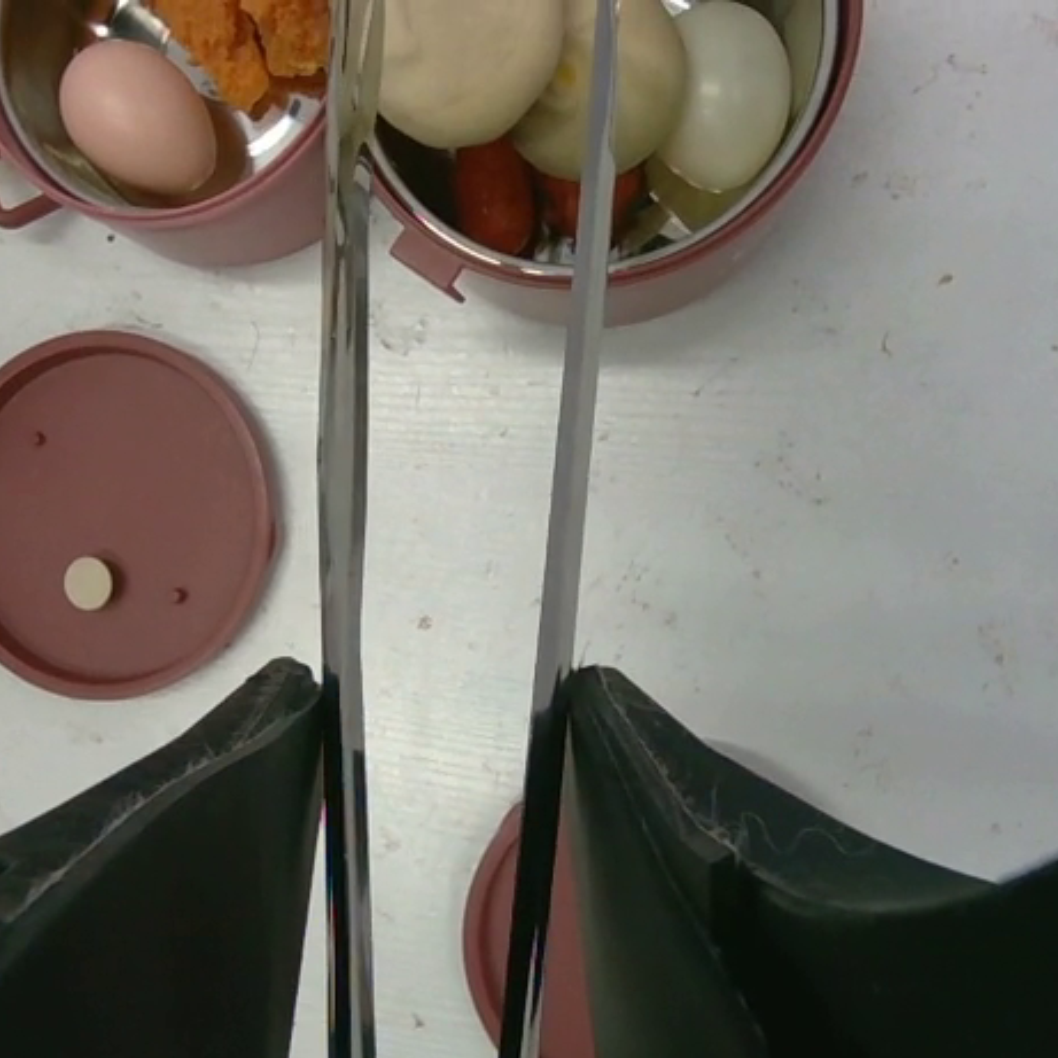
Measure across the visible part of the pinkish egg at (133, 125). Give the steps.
Actual size: about 4.6 cm
Edge pixels: (94, 165), (184, 74)
Size in the image = sqrt((184 - 94)^2 + (165 - 74)^2) = 128 px
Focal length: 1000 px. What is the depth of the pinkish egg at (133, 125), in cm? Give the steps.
Distance = focal length * actual size / size in the image = 1000 * 4.6 / 128 = 35.9 cm
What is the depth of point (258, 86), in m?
0.36
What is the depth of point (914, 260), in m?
0.34
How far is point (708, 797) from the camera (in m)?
0.09
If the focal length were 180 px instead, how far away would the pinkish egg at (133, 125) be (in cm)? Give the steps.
Distance = focal length * actual size / size in the image = 180 * 4.6 / 128 = 6.5 cm
